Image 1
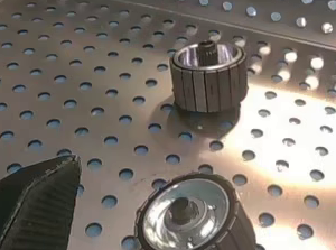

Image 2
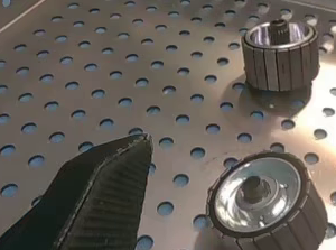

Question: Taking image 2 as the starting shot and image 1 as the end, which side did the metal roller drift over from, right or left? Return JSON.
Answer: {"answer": "right"}

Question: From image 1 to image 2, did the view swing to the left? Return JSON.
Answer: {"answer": "yes"}

